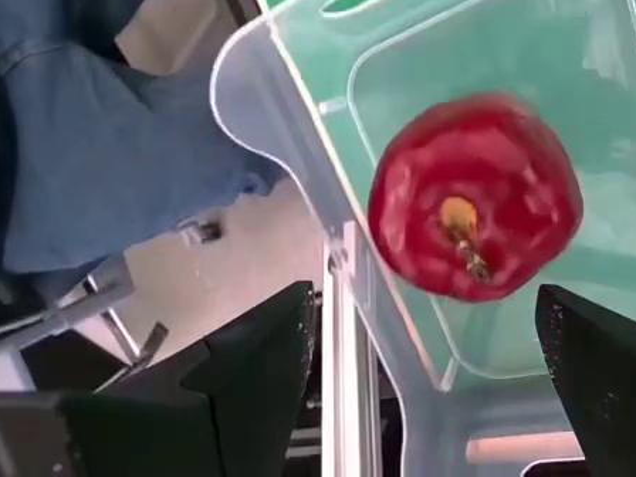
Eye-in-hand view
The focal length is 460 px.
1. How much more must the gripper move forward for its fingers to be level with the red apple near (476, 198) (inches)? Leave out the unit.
0.8
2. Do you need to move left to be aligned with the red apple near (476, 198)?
nope
